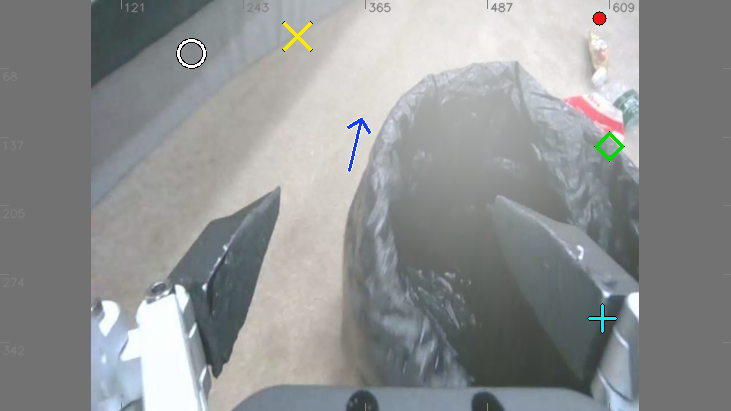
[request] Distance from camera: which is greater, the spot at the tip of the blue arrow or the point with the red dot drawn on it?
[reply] That's the point with the red dot drawn on it.
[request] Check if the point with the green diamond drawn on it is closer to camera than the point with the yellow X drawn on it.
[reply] yes
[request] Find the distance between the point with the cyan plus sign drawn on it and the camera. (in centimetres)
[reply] Roughly 8 centimetres from the viewpoint.
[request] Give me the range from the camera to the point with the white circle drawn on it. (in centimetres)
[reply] About 44 centimetres.
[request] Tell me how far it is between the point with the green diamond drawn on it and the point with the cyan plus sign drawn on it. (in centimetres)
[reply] ~23 centimetres
